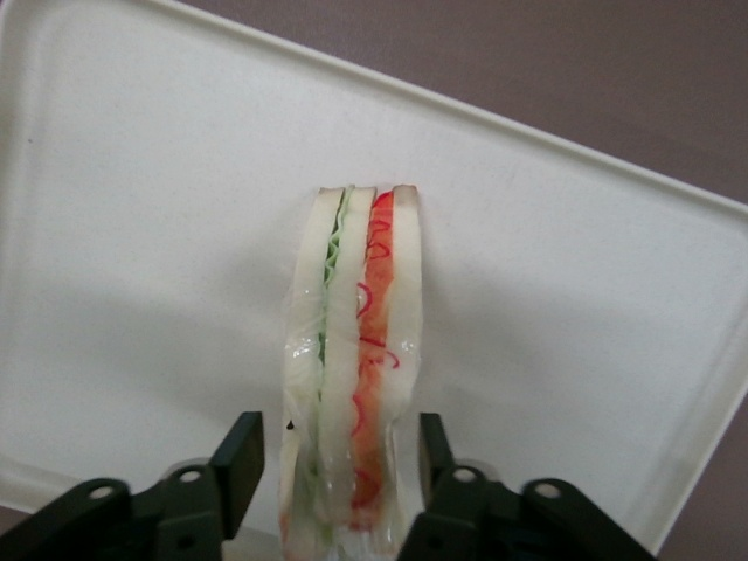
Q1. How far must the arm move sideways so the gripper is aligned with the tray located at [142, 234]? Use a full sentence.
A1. Seen from the wrist camera, the tray located at [142, 234] is offset from the fingertips by 10.2 cm to the left.

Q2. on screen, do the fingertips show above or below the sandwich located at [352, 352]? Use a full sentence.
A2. In the image, the fingertips are below the sandwich located at [352, 352].

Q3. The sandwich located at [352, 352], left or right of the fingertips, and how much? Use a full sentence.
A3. Measured left/right from the fingertips, the sandwich located at [352, 352] sits 0.4 cm to the right.

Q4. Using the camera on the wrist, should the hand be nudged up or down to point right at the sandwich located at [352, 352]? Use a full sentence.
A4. To be aimed dead at the sandwich located at [352, 352], I should move in my camera view up.

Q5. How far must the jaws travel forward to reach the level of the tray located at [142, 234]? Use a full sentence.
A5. The gripper's remaining advance to be level with the tray located at [142, 234] is 7.0 cm.

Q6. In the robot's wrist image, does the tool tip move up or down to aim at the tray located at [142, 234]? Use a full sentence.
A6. In image space, the end effector points at the tray located at [142, 234] after moving up.

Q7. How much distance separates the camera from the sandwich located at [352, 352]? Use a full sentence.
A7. From the lens, the sandwich located at [352, 352] is about 14.7 cm away.

